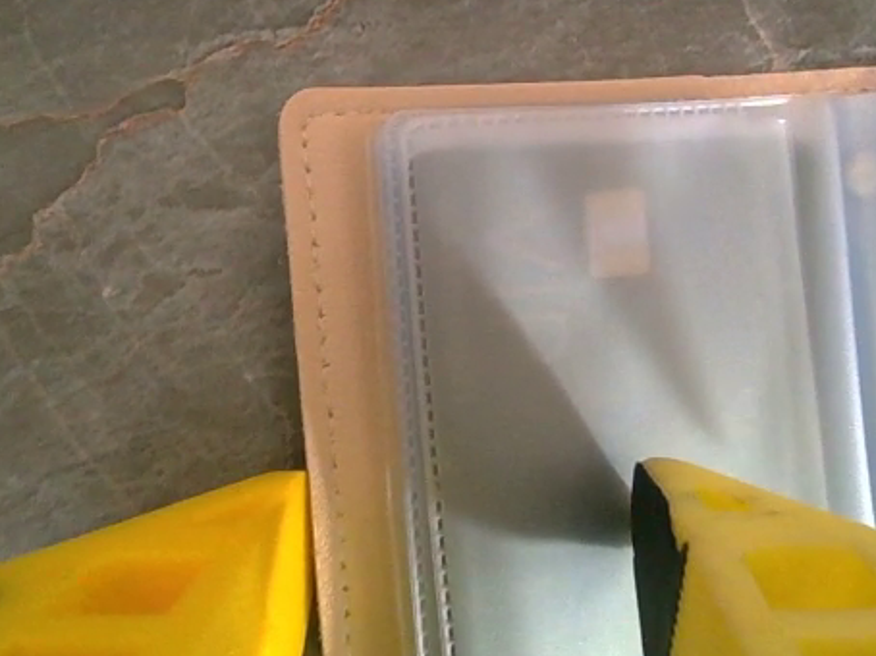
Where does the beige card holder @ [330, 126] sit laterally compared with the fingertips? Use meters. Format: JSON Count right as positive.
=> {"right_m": -0.020}
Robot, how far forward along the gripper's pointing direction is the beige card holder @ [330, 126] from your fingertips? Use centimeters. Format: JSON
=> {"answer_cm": 2.6}
